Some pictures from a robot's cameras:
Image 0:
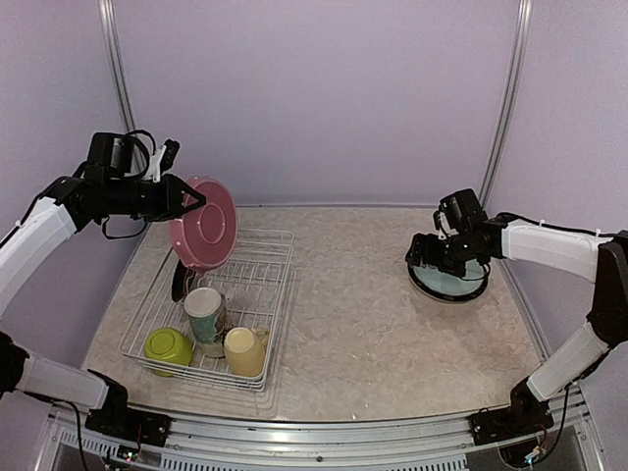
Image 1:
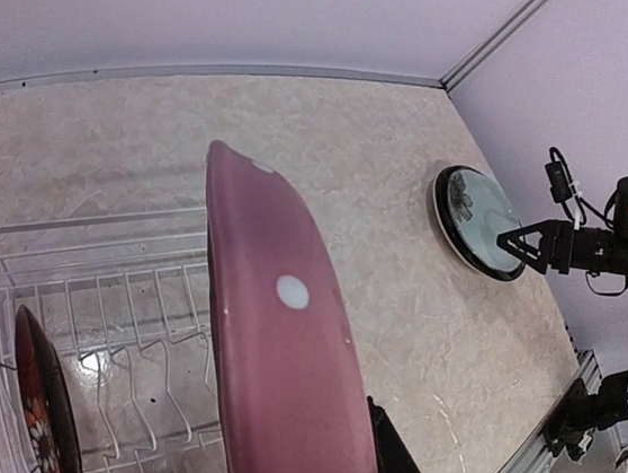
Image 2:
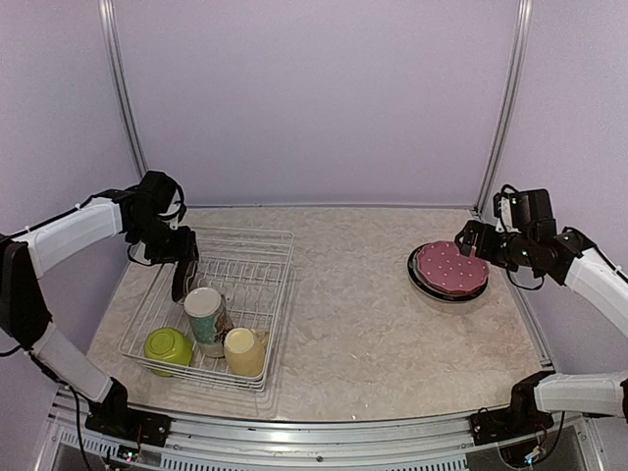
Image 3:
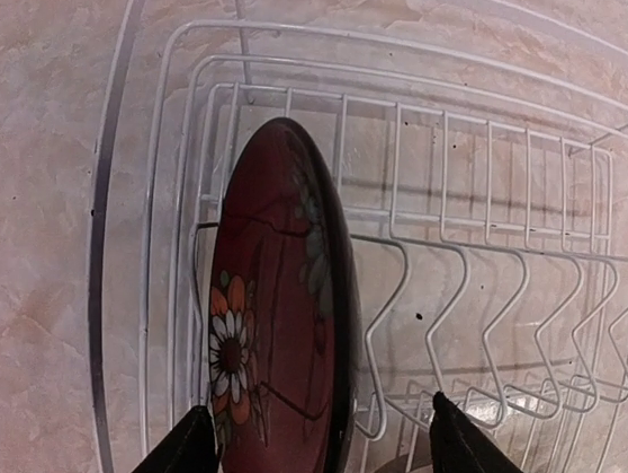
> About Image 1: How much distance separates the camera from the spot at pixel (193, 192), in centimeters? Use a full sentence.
The camera sees the spot at pixel (193, 192) at a depth of 44.7 centimeters.
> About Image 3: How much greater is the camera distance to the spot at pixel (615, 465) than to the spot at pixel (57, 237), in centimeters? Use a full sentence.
From the viewpoint, the spot at pixel (615, 465) is farther than the spot at pixel (57, 237) by approximately 4.5 centimeters.
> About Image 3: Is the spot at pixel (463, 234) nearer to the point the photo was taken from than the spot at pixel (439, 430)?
No.
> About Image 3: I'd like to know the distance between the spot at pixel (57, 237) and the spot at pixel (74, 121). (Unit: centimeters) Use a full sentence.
The Euclidean distance from the spot at pixel (57, 237) to the spot at pixel (74, 121) measures 7.4 centimeters.
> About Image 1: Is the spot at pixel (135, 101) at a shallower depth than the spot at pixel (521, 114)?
Yes.
